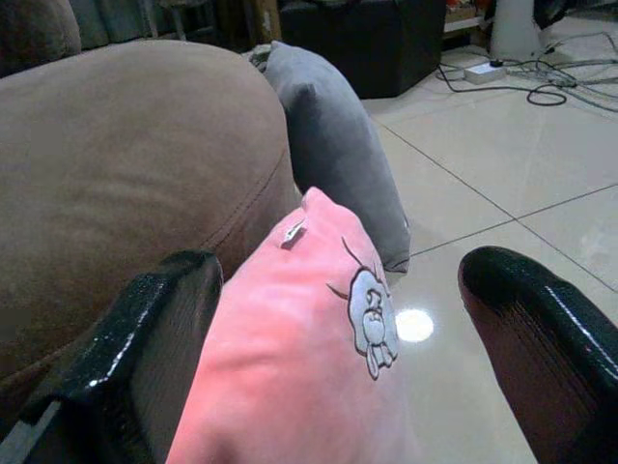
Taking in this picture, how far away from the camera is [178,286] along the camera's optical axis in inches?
2.98

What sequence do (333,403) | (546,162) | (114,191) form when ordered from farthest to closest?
(546,162), (114,191), (333,403)

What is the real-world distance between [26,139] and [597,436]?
1.337ft

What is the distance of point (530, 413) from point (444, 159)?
0.989 metres

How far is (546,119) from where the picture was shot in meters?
1.099

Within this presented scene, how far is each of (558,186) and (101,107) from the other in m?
0.900

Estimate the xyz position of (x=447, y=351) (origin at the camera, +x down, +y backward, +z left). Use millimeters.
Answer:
(179, -585, -202)

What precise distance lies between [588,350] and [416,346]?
0.570 meters

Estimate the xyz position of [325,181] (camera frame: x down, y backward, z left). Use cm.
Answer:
(-7.4, -59.9, -2.3)

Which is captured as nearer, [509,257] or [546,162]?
[509,257]

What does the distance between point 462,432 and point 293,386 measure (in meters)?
0.381

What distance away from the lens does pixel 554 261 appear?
71.4cm

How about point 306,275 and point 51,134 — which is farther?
point 51,134

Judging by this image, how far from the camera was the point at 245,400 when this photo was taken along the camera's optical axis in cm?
19.5

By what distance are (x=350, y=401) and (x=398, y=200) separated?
504 mm

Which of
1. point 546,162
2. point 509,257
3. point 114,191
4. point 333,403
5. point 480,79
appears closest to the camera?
point 509,257

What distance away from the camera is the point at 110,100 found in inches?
14.75

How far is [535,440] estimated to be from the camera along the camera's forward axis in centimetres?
7.5

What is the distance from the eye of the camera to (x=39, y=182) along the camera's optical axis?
0.289m

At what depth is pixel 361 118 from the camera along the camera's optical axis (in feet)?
1.923

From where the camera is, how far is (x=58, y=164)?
0.303 m

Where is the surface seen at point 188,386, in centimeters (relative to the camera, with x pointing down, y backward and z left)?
(3.4, -8.6, 2.6)

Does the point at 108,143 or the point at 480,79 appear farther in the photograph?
the point at 480,79
